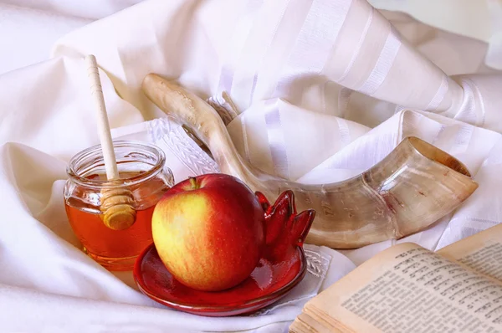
What's the z-distance of the shofar at 343,202 from the camera?
a) 27.6 in
b) 15.2 in
c) 8.3 in
d) 4.6 in

a) 27.6 in

Determine whether the glass jar at 96,184 is located at a distance greater than 20 in from the camera.
a) No
b) Yes

b) Yes

Could you tell me how far apart the glass jar at 96,184 and the wooden honey dipper at 110,197 really are?
a) 1.4 in
b) 0.7 in
c) 5.4 in
d) 2.7 in

b) 0.7 in

What's the z-distance of the red apple at 209,232 from the camera?
a) 42.0 in
b) 12.8 in
c) 23.2 in

c) 23.2 in

How far does the red ceramic plate at 255,286 lie from the point of view of this shot?
a) 53.7 in
b) 36.0 in
c) 80.2 in
d) 24.2 in

d) 24.2 in

Kindly provide the distance between the spot at pixel 338,33 and the shofar at 343,202.
a) 6.3 in
b) 9.6 in

a) 6.3 in

Who is nearer to the camera, the spot at pixel 338,33 or the spot at pixel 173,263?
a) the spot at pixel 338,33
b) the spot at pixel 173,263

b) the spot at pixel 173,263

